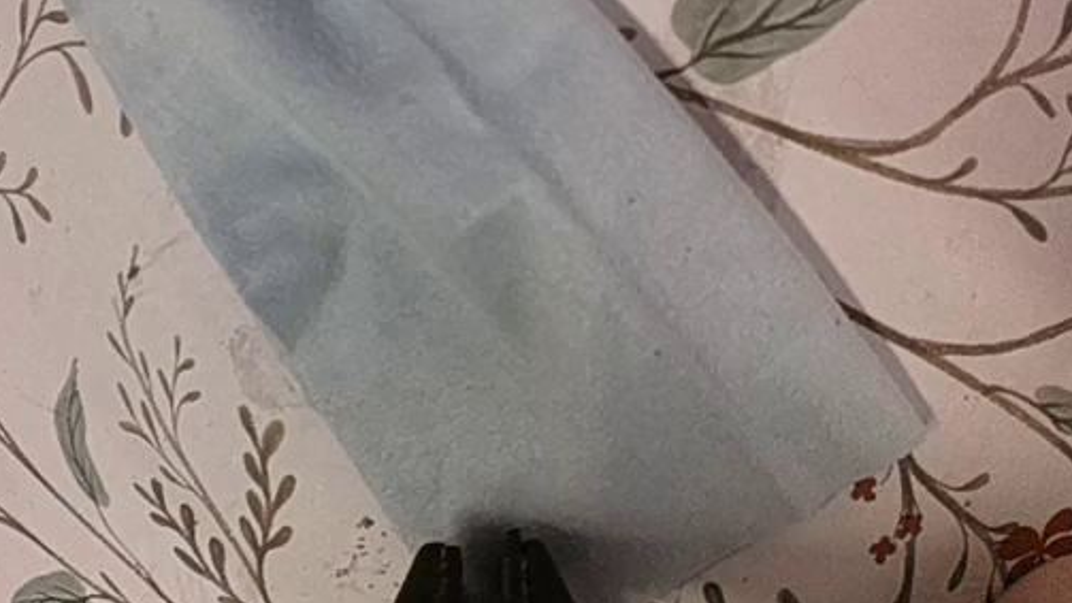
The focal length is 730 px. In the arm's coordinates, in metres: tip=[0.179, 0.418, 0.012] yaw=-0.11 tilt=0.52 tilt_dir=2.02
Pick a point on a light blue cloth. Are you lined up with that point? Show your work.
Light blue cloth: at (536, 303)
Going straight down, the gripper lands at: (485, 559)
Error right in the picture ~ 0.008 m
Error up in the picture ~ 0.038 m
Picture right, in the arm's axes = (cos(yaw), sin(yaw)) = (cos(-0.11), sin(-0.11)) = (0.994, -0.110)
Picture up, in the arm's axes = (-sin(yaw), cos(yaw)) = (0.110, 0.994)
Move = error right * picture right + error up * picture up = 0.008 * (0.994, -0.110) + 0.038 * (0.110, 0.994) = (0.012, 0.037) m
Goal = tip + move = (0.179, 0.418) + (0.012, 0.037) = (0.191, 0.455) m
Distance to move = sqrt(0.012**2 + 0.037**2) = 0.039 m
Lined up (within 0.02 m)? 0.039 >= 0.02, so no
